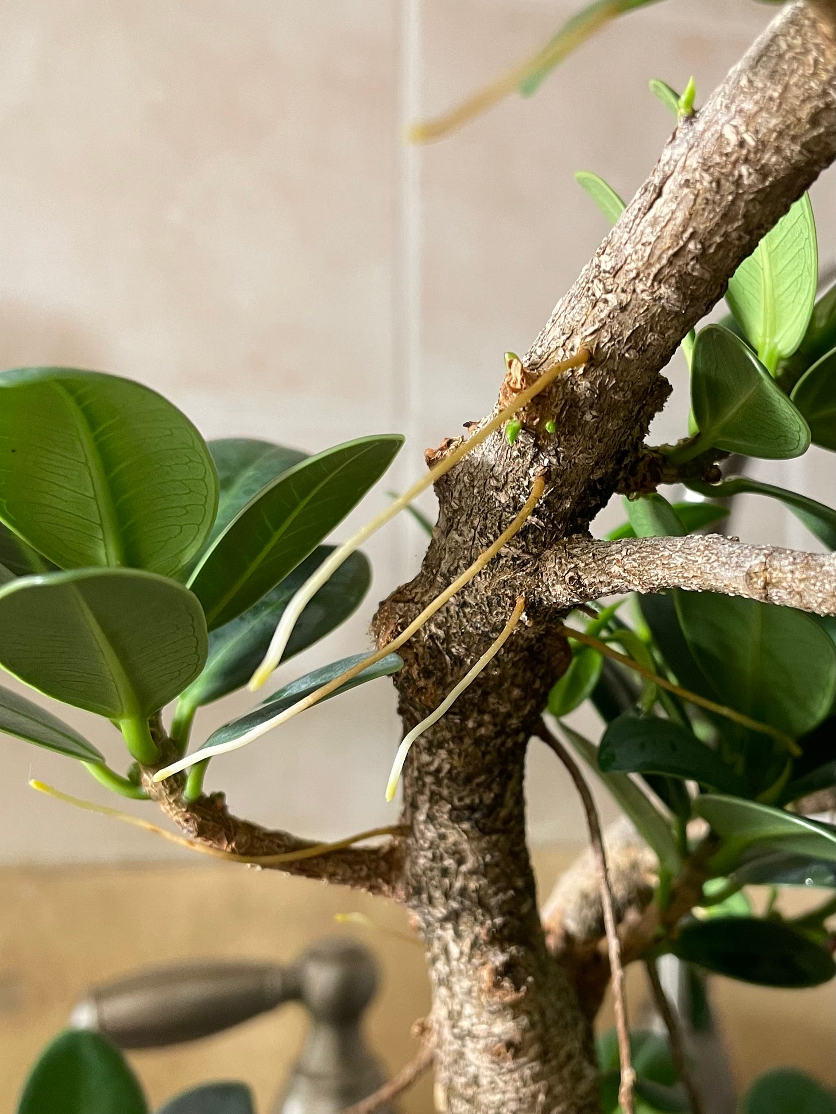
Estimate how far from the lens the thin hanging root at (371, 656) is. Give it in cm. It's 22.8 centimetres away.
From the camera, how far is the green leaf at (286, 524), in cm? About 24.5 centimetres.
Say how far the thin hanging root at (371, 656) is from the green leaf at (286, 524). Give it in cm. Just about 3.3 centimetres.
